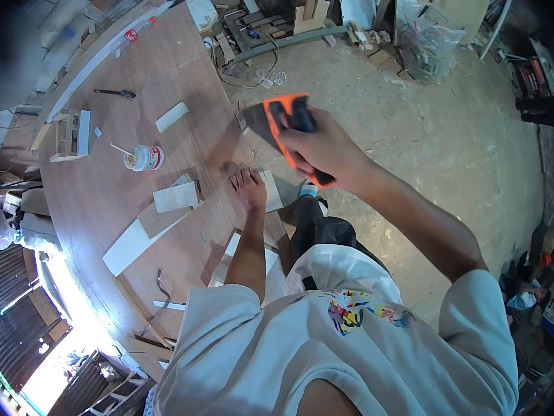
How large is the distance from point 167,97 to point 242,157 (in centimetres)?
35.0

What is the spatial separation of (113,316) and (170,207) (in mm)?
807

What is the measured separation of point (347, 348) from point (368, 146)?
1.38m

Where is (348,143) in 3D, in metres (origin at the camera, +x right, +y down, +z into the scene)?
(0.077, -0.070, 0.215)

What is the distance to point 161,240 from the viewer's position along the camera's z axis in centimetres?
68.0

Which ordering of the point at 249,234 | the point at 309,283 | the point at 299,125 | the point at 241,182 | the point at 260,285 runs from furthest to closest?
the point at 241,182 > the point at 249,234 > the point at 309,283 > the point at 260,285 > the point at 299,125

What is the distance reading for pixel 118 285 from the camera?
72.9 centimetres

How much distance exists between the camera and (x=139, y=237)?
2.175 feet

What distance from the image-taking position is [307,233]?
0.55m

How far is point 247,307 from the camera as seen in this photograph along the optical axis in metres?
0.29

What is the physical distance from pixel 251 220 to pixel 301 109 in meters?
0.35

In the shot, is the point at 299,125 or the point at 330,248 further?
the point at 330,248

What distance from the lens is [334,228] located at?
53.8cm

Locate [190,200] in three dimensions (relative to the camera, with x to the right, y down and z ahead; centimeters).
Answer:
(-26.2, -2.2, 60.8)

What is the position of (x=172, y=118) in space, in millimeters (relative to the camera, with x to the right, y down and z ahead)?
(-331, -285, 575)

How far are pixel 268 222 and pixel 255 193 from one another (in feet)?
0.39

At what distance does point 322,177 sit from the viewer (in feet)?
0.81

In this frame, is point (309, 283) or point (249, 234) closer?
point (309, 283)

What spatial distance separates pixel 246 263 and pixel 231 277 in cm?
4.5

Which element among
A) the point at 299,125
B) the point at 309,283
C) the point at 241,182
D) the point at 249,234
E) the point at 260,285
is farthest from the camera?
the point at 241,182

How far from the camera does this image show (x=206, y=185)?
635 mm

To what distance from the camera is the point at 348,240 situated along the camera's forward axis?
1.740 feet
